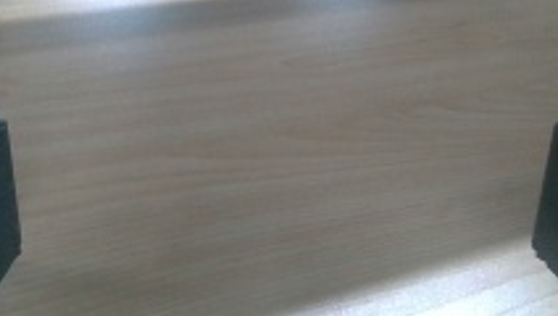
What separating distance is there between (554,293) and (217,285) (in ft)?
0.44

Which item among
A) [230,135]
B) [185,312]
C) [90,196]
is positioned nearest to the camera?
[185,312]

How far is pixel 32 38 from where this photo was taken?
31.1 cm

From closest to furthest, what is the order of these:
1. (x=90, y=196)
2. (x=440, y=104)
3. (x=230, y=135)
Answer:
1. (x=90, y=196)
2. (x=230, y=135)
3. (x=440, y=104)

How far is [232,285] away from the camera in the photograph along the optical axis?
0.22m

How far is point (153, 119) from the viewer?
0.28 m

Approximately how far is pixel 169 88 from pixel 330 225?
113 millimetres

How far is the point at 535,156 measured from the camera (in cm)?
29.9

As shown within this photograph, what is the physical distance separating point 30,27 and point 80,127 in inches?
3.72

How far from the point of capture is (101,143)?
0.862ft

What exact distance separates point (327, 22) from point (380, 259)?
0.18 meters

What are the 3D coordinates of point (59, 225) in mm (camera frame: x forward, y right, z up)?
(228, -90, -27)

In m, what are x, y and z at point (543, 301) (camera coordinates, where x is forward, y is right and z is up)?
(0.238, 0.102, -0.055)

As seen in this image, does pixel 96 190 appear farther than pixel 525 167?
No

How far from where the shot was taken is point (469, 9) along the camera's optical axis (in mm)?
399

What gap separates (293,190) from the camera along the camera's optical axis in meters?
0.26

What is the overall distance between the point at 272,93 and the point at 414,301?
130mm

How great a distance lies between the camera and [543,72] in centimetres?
35.4

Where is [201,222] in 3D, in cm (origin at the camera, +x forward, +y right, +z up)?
(24.0, -3.3, -2.7)

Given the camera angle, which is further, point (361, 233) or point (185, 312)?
point (361, 233)

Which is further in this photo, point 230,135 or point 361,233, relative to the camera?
point 230,135

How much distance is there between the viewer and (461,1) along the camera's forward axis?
0.41 metres

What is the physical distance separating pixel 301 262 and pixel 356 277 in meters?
0.02
